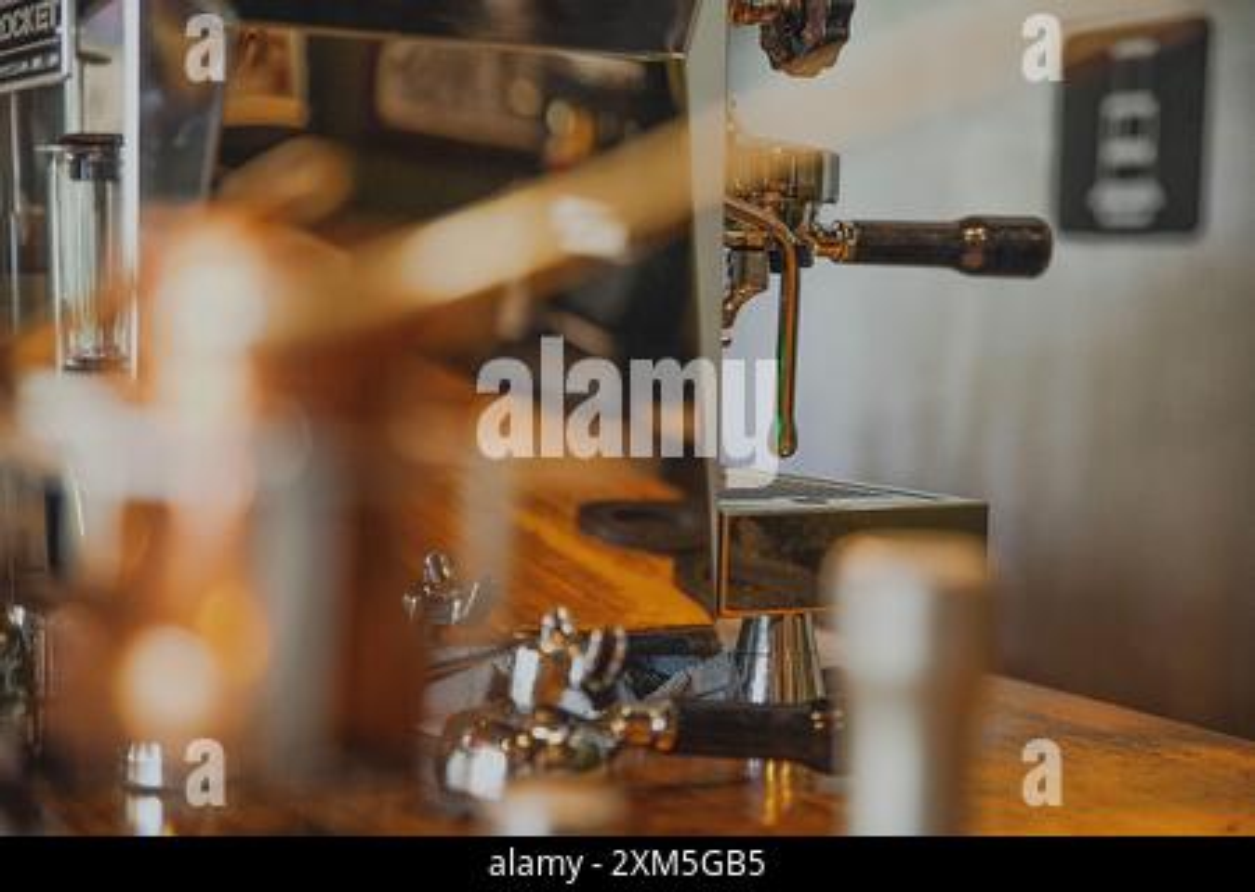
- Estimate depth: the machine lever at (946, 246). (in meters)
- Roughly 1.69 metres
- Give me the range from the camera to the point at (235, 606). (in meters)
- Roughly 1.46 metres
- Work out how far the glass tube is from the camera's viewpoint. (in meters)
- Roughly 1.51 metres
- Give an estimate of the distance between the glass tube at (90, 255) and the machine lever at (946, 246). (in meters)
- Roughly 0.51 metres
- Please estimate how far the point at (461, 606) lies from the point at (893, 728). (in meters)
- Roughly 0.48 metres
